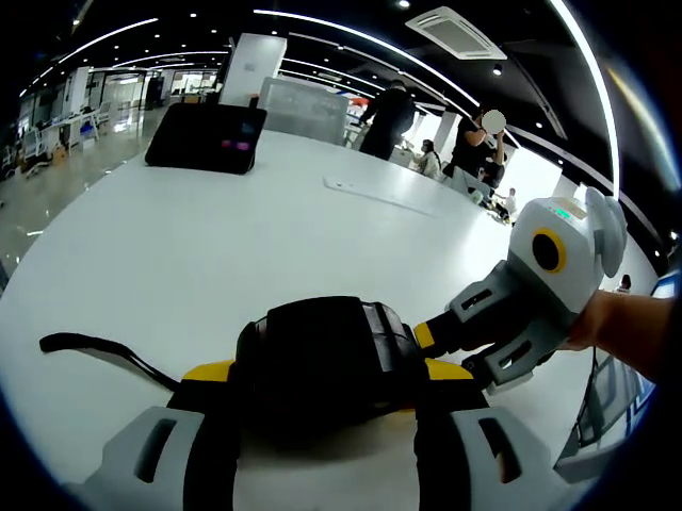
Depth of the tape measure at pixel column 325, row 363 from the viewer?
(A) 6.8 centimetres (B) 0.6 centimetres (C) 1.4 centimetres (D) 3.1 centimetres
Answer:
(A) 6.8 centimetres
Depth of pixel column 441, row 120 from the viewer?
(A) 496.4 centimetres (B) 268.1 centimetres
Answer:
(A) 496.4 centimetres
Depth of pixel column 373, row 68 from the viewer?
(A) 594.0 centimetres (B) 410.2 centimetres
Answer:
(B) 410.2 centimetres
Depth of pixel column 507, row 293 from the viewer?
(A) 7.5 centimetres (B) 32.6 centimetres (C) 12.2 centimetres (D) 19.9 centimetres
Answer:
(C) 12.2 centimetres
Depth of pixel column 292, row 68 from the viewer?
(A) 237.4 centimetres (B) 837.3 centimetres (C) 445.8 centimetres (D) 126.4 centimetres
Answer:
(C) 445.8 centimetres
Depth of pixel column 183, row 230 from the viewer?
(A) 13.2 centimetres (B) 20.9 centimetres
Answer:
(B) 20.9 centimetres
